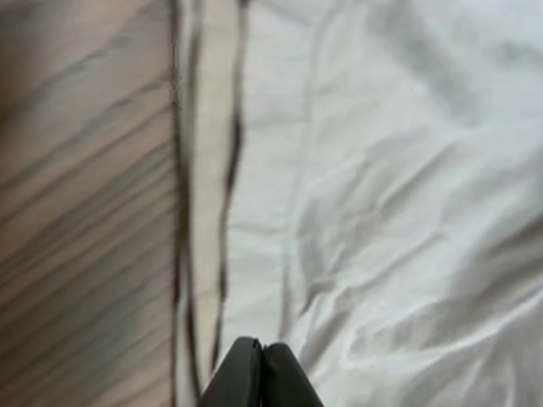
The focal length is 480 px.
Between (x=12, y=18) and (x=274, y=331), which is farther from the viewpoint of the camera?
(x=274, y=331)

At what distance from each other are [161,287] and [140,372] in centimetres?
3.1

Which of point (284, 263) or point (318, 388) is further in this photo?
point (318, 388)

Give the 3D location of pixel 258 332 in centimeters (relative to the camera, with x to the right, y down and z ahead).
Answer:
(-0.5, 4.8, 18.0)

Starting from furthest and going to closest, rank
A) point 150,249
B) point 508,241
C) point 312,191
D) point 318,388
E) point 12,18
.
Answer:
1. point 508,241
2. point 318,388
3. point 312,191
4. point 150,249
5. point 12,18

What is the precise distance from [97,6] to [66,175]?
4.8cm

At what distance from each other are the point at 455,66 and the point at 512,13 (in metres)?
0.040

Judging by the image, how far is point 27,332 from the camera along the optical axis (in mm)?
141

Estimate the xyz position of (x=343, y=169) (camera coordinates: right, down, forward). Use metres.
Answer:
(0.027, -0.013, 0.181)

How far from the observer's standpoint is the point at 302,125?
0.167m

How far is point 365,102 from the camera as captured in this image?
17.8cm

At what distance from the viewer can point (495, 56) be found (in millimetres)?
204

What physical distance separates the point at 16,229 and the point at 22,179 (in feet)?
0.047

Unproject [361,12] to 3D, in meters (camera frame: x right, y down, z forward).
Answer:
(0.031, -0.067, 0.167)

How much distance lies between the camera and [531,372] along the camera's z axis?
0.895ft

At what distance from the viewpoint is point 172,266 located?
15.9cm

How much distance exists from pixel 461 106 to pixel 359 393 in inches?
5.19

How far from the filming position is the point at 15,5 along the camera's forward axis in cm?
11.9

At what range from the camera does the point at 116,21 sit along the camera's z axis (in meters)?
0.132

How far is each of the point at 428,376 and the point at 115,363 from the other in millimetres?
153

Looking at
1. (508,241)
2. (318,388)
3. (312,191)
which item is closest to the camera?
(312,191)

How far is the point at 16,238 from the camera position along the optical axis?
0.134m

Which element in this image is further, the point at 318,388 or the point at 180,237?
the point at 318,388
